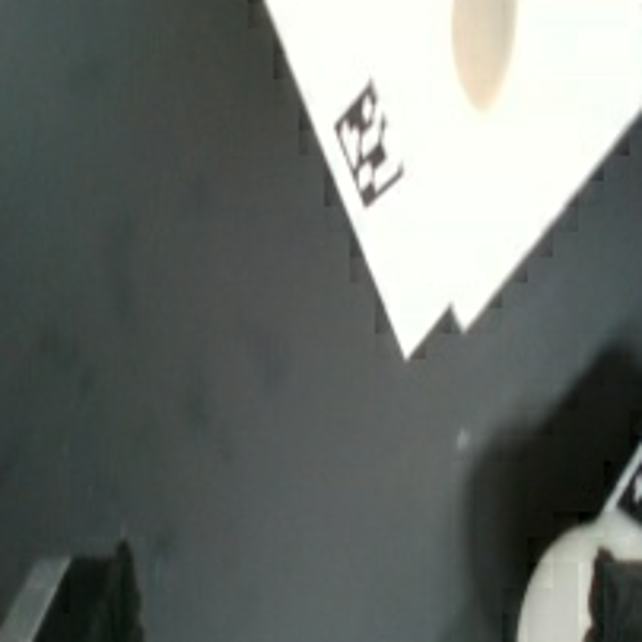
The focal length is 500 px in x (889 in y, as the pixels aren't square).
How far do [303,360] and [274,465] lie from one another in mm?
26

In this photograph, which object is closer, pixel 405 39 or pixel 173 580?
pixel 405 39

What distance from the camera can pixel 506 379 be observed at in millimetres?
193

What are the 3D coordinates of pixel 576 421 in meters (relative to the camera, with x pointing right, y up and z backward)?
(0.101, -0.022, -0.197)

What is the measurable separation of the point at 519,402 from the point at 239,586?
11.8 cm

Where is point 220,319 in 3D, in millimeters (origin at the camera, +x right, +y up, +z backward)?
(-37, 0, -186)

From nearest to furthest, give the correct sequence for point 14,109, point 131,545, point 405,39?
point 405,39
point 14,109
point 131,545

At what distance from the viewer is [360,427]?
7.64 inches

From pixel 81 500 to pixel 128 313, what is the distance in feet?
0.153

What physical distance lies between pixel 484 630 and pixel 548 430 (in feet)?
0.179

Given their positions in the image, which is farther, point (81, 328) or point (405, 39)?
point (81, 328)

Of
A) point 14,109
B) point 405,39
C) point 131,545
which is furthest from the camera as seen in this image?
point 131,545

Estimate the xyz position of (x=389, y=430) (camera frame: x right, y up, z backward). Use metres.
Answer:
(0.027, -0.024, -0.195)

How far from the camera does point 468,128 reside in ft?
0.383

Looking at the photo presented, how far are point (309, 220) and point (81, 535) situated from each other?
0.112 m

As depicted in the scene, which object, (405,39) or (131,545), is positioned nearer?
(405,39)

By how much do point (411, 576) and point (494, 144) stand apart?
12.0 centimetres

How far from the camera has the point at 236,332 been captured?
187 mm

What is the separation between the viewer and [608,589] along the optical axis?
0.249 ft

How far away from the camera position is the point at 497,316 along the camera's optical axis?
190 mm

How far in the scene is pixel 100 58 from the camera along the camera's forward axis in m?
0.171

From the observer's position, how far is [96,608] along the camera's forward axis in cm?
7.2

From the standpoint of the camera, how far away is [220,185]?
0.179 meters
